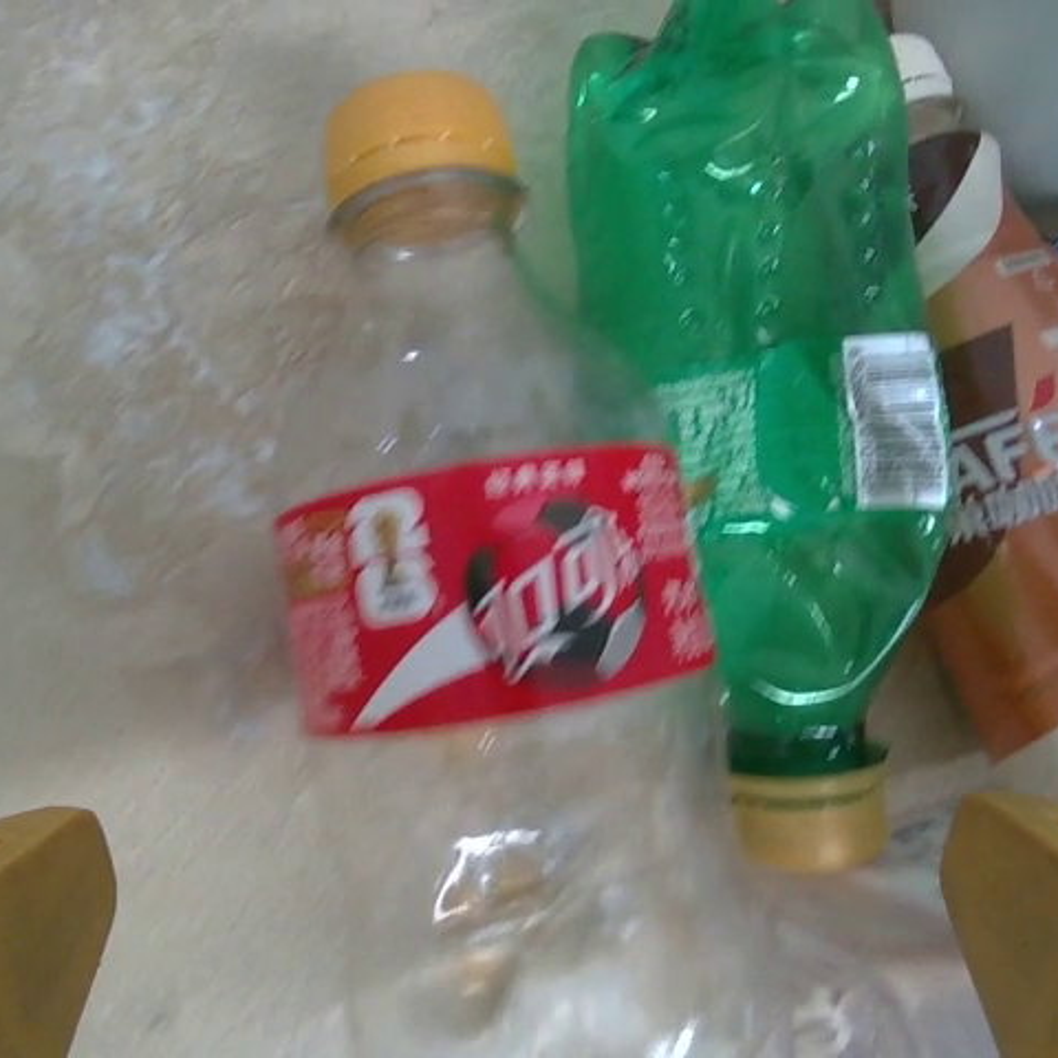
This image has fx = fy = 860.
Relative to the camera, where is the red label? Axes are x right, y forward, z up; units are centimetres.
[-0.5, 10.1, -0.8]
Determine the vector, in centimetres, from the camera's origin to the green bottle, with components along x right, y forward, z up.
[3.9, 14.7, 6.5]
